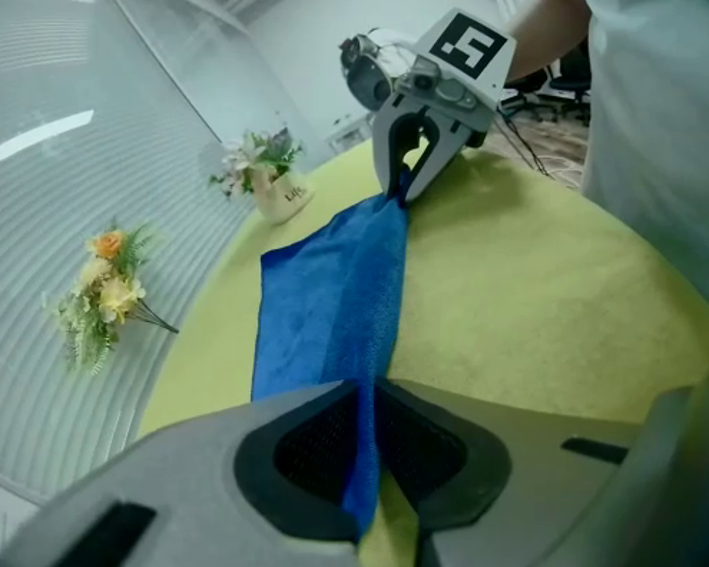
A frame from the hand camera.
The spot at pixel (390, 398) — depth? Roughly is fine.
94 millimeters.

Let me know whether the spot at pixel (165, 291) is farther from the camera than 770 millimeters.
No.

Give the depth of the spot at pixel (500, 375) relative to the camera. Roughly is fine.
89 millimeters.

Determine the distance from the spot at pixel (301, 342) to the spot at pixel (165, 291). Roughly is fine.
420 millimeters.

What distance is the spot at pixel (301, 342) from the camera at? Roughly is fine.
159 millimeters.

